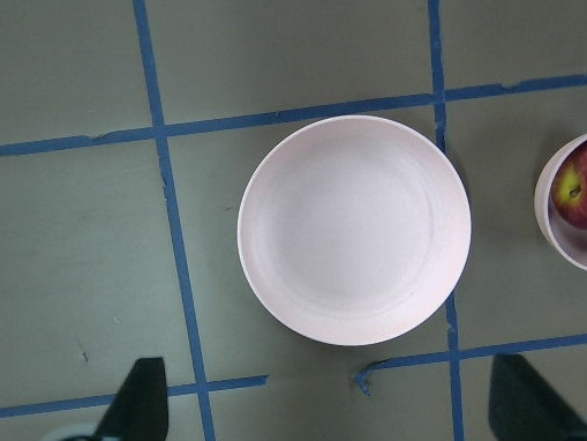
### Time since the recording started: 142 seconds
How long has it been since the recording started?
142 seconds

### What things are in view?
a pale plate, an apple in a bowl, blue lines, dark gripper fingers

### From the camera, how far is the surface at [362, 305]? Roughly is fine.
49 cm

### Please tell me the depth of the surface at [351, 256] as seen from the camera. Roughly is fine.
48 cm

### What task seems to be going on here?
The robot may be about to move the apple from the bowl to the plate.

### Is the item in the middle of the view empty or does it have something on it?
empty

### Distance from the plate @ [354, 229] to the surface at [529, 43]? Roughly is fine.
22 cm

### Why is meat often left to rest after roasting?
Resting helps the meat keep more of its juices when it is cut.

